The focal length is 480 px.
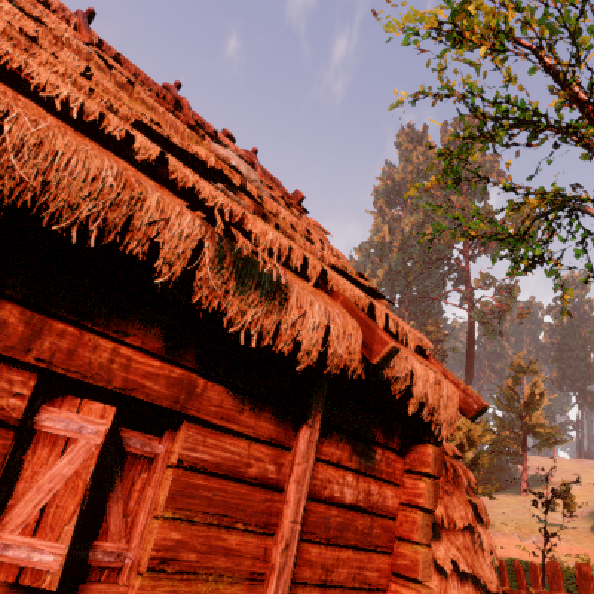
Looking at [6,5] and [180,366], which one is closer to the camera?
[180,366]

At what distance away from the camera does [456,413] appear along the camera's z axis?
586cm

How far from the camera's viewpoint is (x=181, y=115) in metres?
7.40

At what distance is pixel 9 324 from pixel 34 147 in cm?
105

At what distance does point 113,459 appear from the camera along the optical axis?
327 cm

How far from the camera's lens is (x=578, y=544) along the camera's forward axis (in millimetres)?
34051

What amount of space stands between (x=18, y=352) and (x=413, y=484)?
14.5 feet

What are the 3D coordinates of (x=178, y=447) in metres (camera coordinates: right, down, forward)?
(-0.91, 1.16, 3.53)

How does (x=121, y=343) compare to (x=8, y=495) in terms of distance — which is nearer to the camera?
(x=8, y=495)

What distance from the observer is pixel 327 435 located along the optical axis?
4734 mm

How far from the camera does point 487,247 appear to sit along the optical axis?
7367 cm

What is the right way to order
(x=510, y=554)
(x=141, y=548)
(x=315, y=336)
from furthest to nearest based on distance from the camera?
(x=510, y=554) → (x=315, y=336) → (x=141, y=548)

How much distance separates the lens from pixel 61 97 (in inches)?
129

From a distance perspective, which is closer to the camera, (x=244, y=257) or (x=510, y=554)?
(x=244, y=257)

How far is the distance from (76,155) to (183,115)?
5077 mm

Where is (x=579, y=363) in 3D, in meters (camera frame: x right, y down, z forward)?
(45.91, 11.02, 80.28)

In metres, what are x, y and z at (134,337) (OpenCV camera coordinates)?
(-1.19, 0.30, 3.38)

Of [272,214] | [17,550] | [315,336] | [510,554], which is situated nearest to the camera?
[17,550]

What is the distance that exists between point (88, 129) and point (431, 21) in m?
7.26

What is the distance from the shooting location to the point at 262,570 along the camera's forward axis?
393 cm

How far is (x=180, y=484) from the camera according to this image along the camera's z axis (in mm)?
3487

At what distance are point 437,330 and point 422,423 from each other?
2606 inches

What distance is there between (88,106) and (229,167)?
3.06 meters
